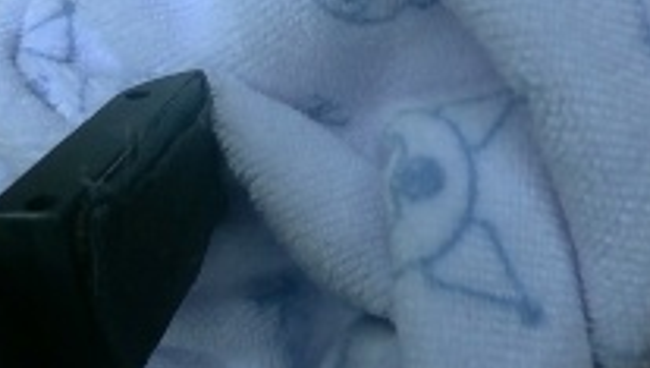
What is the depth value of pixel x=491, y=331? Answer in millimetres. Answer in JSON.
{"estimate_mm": 82}
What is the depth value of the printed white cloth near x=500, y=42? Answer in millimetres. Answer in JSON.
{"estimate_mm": 82}
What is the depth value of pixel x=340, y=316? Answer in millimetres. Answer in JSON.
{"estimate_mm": 102}
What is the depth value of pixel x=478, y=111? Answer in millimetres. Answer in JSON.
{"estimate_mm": 93}
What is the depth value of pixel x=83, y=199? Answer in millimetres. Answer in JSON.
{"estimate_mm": 75}
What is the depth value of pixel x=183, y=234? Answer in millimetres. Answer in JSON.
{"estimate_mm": 92}
